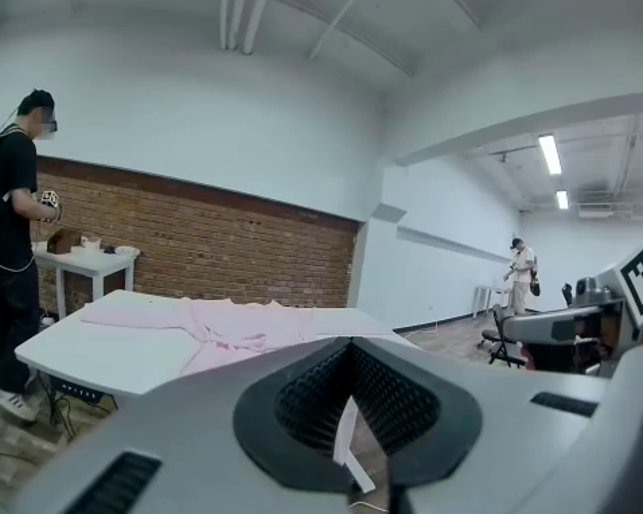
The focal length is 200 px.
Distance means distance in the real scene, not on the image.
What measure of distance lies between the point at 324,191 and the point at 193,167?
3.843 ft

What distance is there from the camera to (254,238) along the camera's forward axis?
1814mm

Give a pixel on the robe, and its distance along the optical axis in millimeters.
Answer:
(229,322), 691 millimeters

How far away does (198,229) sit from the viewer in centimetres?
160.5

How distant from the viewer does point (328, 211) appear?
1.943 meters

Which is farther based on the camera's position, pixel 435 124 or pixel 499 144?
pixel 499 144

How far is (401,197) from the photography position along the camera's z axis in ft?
6.623

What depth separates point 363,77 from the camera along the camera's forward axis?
1834 mm

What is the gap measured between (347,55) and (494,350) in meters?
3.229

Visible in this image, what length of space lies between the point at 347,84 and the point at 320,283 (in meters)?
2.272

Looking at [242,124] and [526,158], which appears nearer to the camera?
[242,124]

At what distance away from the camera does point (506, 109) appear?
2.805 feet

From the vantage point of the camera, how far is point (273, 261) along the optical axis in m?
1.908

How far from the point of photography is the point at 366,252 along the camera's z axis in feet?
6.897

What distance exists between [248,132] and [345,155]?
0.971 metres

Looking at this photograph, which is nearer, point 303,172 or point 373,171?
point 303,172

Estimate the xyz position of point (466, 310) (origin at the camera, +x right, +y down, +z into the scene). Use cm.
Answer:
(293.1, 116.0, 352.4)

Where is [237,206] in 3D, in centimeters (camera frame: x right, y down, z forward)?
(-74.6, -43.3, 171.5)
